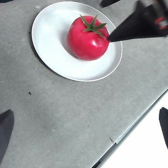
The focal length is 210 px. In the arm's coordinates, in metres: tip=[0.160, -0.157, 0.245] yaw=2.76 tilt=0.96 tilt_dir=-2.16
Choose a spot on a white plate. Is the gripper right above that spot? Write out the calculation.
White plate: pixel (52, 31)
Where the gripper would land: (44, 166)
Offset right in the picture ≈ -0.014 m, after correcting for the viewing angle (in raw pixels, the point is right of the landing spot)
Offset up in the picture ≈ 0.240 m
Picture right, in the arm's axes = (cos(yaw), sin(yaw)) = (cos(2.76), sin(2.76)) = (-0.928, 0.372)
Picture up, in the arm's axes = (-sin(yaw), cos(yaw)) = (-0.372, -0.928)
Move = offset right × picture right + offset up × picture up = -0.014 × (-0.928, 0.372) + 0.240 × (-0.372, -0.928) = (-0.076, -0.228) m
New position = tip + move = (0.160, -0.157) + (-0.076, -0.228) = (0.084, -0.385) m
Length of the move = √((-0.076)² + (-0.228)²) = 0.240 m
Lined up (within 0.02 m)? 0.240 ≥ 0.02, so no
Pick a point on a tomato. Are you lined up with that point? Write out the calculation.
Tomato: pixel (88, 39)
Where the gripper would land: (44, 166)
Offset right in the picture ≈ 0.049 m
Offset up in the picture ≈ 0.198 m
Picture right, in the arm's axes = (cos(yaw), sin(yaw)) = (cos(2.76), sin(2.76)) = (-0.928, 0.372)
Picture up, in the arm's axes = (-sin(yaw), cos(yaw)) = (-0.372, -0.928)
Move = offset right × picture right + offset up × picture up = 0.049 × (-0.928, 0.372) + 0.198 × (-0.372, -0.928) = (-0.119, -0.166) m
New position = tip + move = (0.160, -0.157) + (-0.119, -0.166) = (0.041, -0.323) m
Length of the move = √((-0.119)² + (-0.166)²) = 0.204 m
Lined up (within 0.02 m)? 0.204 ≥ 0.02, so no
